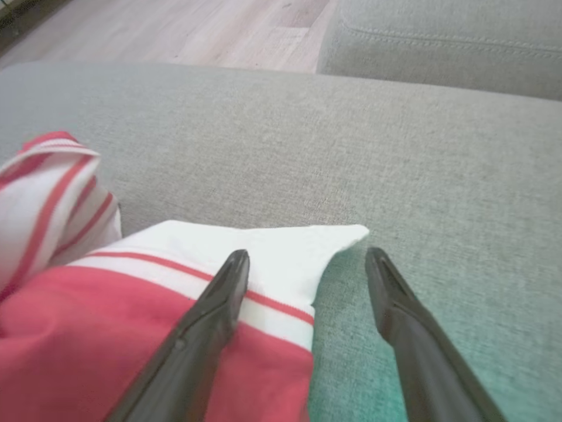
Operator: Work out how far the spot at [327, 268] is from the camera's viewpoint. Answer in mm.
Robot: 131 mm.
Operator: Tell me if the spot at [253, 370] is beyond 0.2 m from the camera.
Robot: No.
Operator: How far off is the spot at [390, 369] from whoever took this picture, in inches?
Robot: 4.0 in.
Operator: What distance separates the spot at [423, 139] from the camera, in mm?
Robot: 168 mm.
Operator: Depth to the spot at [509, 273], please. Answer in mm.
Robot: 113 mm.
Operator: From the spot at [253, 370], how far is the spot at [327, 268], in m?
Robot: 0.057 m.
